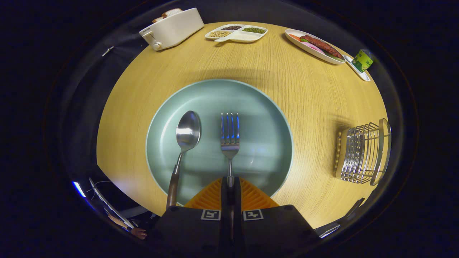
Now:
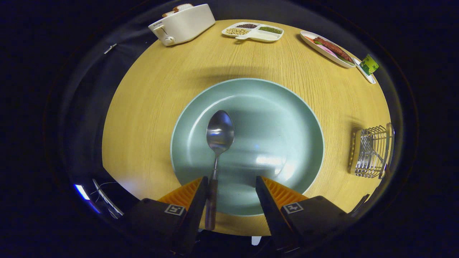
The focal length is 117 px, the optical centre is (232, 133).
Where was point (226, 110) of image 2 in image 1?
[195, 110]
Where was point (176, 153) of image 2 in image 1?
[150, 151]
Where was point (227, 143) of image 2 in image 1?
[191, 141]
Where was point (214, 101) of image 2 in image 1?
[185, 102]
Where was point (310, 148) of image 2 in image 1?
[279, 148]
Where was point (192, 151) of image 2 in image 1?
[164, 149]
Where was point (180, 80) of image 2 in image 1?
[162, 83]
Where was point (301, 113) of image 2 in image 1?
[270, 112]
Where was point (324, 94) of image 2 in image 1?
[303, 91]
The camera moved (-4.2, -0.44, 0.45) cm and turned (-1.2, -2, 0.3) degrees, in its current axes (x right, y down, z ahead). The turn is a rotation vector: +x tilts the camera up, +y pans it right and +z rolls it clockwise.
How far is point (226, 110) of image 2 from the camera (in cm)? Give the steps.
Match in image 1: (195, 110)
Lens distortion: too large to triangulate
Depth ≈ 16.8 cm
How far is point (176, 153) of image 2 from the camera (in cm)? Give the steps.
Match in image 1: (150, 151)
Lens distortion: too large to triangulate
Depth ≈ 14.9 cm
